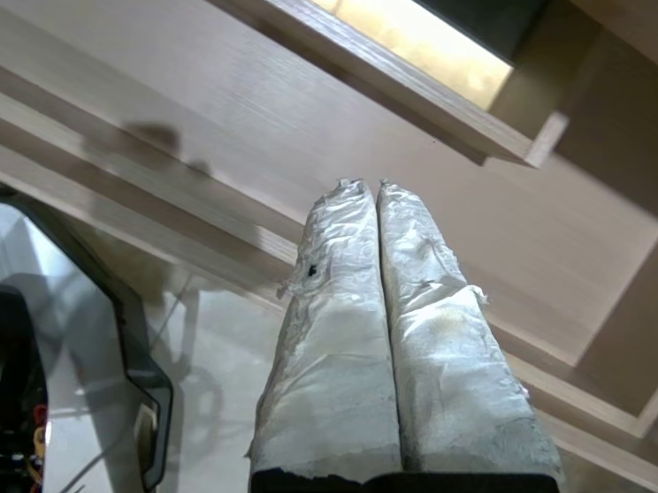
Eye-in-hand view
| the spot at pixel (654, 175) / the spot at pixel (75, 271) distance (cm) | 65 |
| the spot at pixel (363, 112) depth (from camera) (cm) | 60 |
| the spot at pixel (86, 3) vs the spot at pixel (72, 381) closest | spot at pixel (86, 3) |
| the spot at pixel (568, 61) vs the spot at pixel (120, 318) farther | spot at pixel (120, 318) |
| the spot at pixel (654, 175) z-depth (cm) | 65 |
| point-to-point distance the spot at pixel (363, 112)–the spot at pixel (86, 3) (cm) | 29 |
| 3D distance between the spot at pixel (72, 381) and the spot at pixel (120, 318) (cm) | 9 |
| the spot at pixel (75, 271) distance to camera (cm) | 62 |
